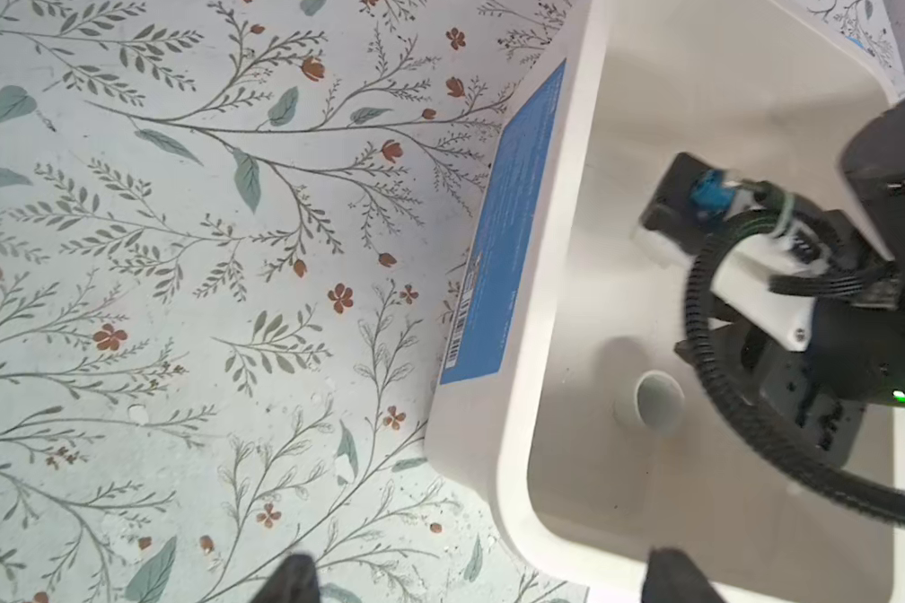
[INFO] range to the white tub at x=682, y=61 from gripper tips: 15.3 in.
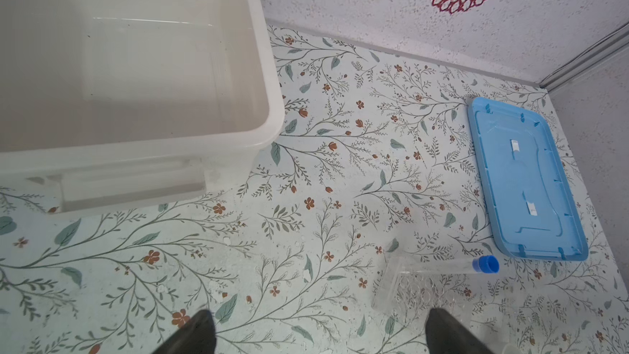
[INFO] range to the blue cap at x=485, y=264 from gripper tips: 8.2 in.
